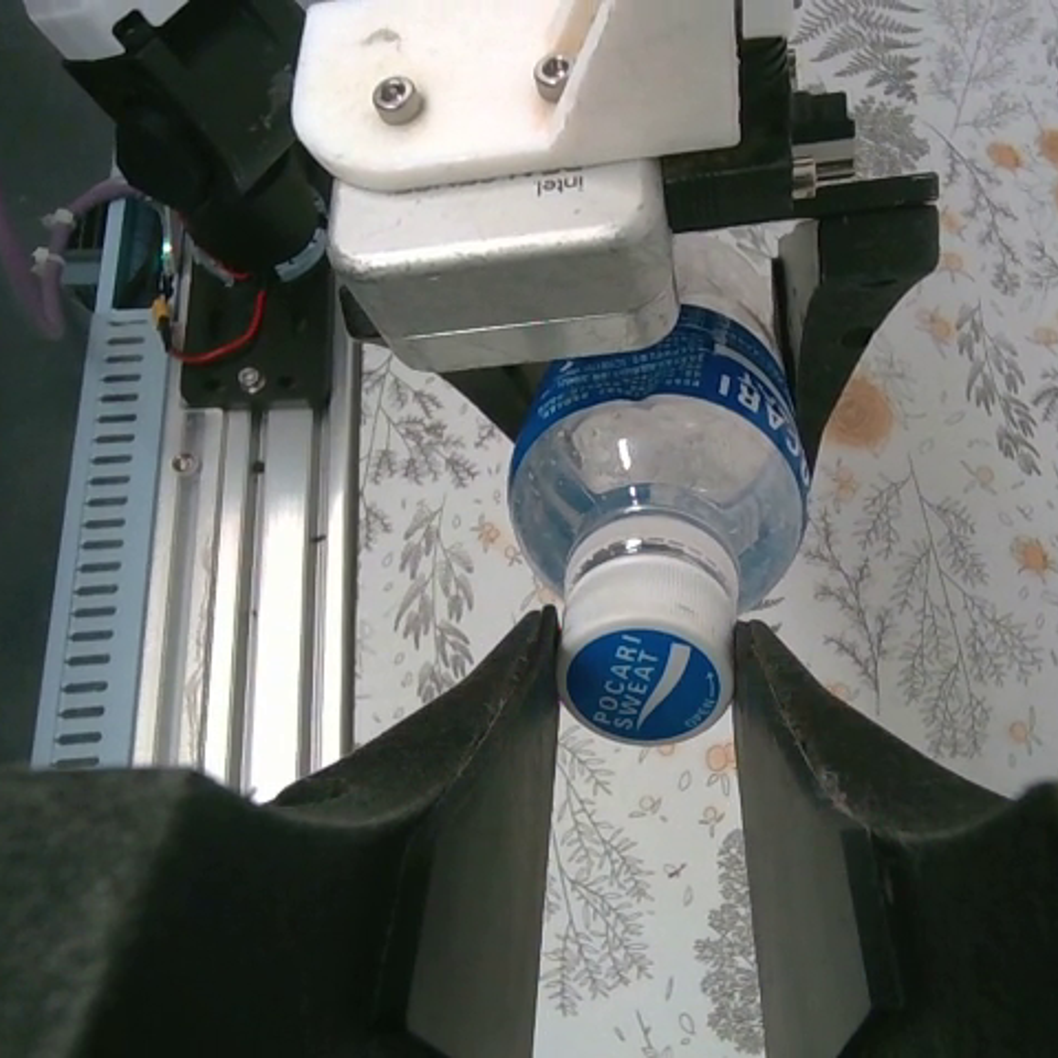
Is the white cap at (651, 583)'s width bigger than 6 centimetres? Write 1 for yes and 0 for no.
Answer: 0
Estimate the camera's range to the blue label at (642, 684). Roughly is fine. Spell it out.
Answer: fourteen centimetres
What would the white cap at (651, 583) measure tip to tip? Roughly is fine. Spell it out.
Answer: four centimetres
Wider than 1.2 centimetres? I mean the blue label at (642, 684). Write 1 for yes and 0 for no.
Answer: 1
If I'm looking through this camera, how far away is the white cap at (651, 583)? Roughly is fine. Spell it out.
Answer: fourteen centimetres
